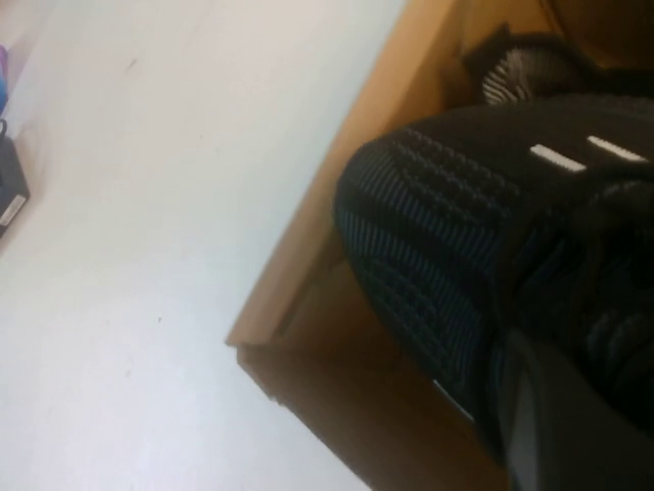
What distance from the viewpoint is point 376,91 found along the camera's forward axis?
258mm

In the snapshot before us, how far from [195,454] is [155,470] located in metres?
0.04

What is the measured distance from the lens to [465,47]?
0.26 metres

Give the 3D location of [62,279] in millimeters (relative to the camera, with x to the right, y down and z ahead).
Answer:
(-259, 27, 629)

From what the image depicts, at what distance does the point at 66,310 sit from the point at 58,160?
19.8cm

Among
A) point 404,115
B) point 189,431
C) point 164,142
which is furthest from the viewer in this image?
point 164,142

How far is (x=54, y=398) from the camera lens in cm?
57.4

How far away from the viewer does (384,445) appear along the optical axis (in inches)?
9.35

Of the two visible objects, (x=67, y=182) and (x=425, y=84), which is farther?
(x=67, y=182)

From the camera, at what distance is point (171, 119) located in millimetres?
591

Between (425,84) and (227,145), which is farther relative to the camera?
(227,145)

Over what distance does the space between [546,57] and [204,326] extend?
32.0 cm

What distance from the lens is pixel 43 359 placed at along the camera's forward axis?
60.7 centimetres

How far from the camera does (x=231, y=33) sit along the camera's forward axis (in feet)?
1.87

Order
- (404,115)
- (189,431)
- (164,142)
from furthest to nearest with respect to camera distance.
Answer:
(164,142), (189,431), (404,115)

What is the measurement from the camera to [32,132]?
77.2 cm

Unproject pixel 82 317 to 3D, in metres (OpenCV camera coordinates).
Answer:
(-0.223, 0.061, 0.586)

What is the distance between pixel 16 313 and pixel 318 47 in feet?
1.43

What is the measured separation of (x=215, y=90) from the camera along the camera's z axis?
56.1cm

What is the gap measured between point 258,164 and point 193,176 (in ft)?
0.26

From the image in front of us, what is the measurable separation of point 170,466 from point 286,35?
0.36 m

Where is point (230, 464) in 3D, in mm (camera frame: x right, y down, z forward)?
(-59, 143, 419)

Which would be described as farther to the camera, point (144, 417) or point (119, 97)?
point (119, 97)
